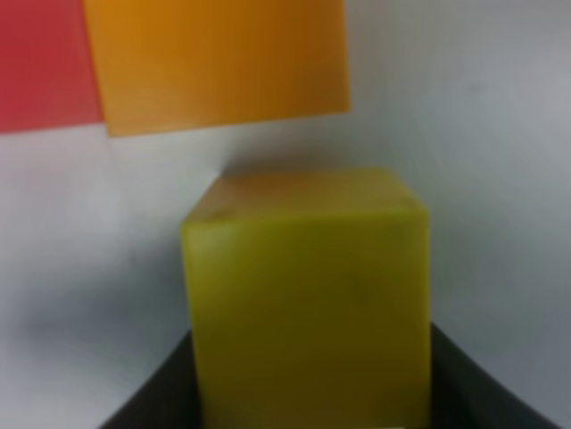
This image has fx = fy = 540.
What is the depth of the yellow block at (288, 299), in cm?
9.0
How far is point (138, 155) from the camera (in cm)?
13.2
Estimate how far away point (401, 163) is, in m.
0.134
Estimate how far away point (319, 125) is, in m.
0.132
